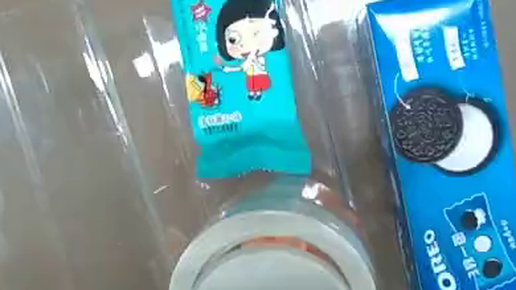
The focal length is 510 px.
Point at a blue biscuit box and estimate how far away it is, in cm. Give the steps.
Position in the image: (438, 88)
Endpoints: (389, 159), (511, 139)
Size in the image = sqrt((511 - 389)^2 + (159 - 139)^2) = 124 px
Actual size ≈ 6.3 cm
Depth = focal length * actual size / size in the image = 510 * 6.3 / 124 = 25.9 cm
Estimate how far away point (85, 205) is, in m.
0.361
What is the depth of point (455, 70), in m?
0.258
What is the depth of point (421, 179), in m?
0.269
